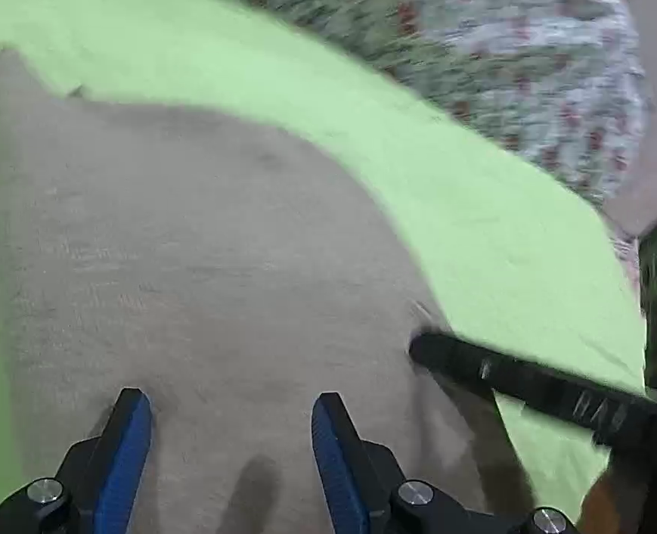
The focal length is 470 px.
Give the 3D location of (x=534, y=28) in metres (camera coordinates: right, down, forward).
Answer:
(0.367, -0.394, 0.665)

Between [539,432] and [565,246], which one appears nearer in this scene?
[539,432]

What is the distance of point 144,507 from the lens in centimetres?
12.8

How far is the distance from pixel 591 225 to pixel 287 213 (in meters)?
0.823

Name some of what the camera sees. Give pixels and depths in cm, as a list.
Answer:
- folded beige garment (194, 319): 17.6 cm

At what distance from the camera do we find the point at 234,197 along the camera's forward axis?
232 mm

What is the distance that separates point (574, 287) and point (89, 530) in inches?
24.61

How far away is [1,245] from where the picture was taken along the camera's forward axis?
0.150 m

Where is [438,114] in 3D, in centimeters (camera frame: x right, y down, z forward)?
(17.0, -22.3, 66.0)

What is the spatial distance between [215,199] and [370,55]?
1.533 ft

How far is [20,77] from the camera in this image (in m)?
0.197

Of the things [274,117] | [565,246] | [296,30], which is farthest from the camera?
[565,246]

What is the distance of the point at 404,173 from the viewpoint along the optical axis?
1.450ft

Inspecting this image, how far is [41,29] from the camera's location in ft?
0.878

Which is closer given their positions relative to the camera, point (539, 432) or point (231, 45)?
point (539, 432)

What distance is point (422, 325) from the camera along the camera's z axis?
0.799ft

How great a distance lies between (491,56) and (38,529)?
77.9 centimetres

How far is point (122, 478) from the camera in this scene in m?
0.088
